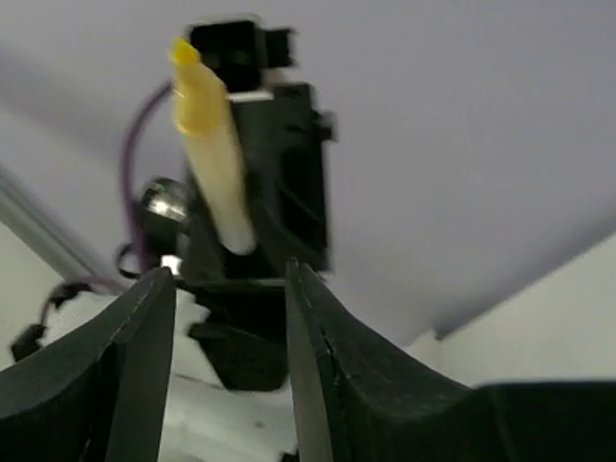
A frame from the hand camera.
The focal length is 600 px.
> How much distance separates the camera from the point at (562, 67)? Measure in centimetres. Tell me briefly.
62.4 cm from the camera.
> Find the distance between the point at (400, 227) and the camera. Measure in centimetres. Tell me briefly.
Roughly 72.8 cm.
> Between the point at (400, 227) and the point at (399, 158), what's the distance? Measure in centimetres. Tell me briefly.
8.7 cm
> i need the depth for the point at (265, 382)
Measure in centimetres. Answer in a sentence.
The point at (265, 382) sits about 40.9 cm away.
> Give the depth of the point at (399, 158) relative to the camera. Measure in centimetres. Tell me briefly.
Around 68.8 cm.
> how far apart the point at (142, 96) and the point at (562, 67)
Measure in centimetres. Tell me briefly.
45.6 cm
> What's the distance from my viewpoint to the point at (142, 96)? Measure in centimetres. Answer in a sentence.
The camera is 68.6 cm from the point at (142, 96).
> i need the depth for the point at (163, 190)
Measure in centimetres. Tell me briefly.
38.7 cm, roughly.
